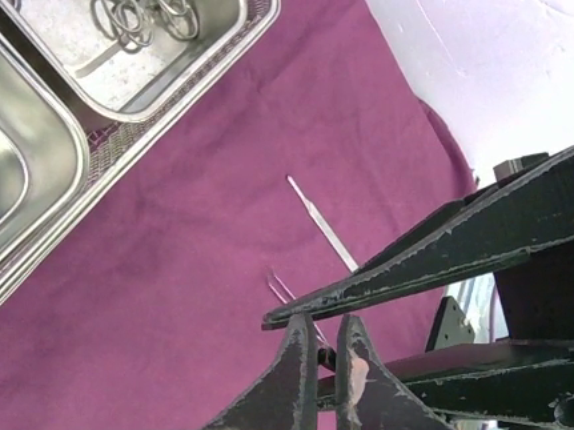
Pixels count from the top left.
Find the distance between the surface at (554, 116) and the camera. 25.7 in
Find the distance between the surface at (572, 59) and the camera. 23.7 in
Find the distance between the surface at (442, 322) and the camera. 22.7 in
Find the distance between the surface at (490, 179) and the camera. 29.3 in
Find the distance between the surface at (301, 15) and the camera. 20.3 in
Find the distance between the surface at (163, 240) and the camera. 14.0 in
